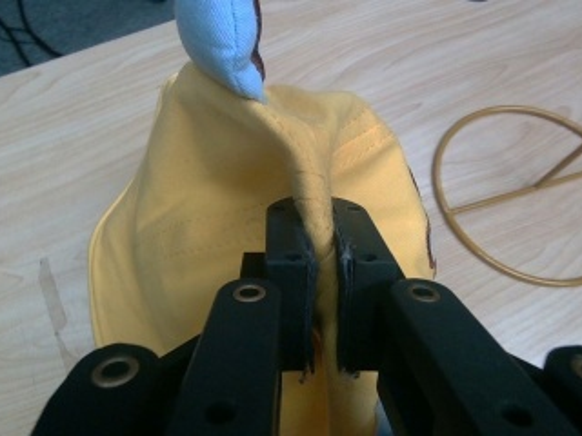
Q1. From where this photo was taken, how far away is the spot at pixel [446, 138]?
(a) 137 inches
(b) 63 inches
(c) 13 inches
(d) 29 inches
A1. (c) 13 inches

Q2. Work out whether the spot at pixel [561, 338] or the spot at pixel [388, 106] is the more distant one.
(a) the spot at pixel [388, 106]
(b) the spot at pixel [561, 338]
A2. (a) the spot at pixel [388, 106]

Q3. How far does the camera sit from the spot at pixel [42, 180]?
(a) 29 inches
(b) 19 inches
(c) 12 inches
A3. (c) 12 inches

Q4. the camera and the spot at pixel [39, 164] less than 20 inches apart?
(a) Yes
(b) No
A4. (a) Yes

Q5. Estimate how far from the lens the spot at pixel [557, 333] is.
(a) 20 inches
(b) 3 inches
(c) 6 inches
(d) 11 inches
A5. (d) 11 inches

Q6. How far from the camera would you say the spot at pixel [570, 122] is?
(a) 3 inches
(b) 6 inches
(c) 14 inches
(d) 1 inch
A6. (c) 14 inches

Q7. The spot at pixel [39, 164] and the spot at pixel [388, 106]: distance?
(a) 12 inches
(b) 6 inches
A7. (a) 12 inches

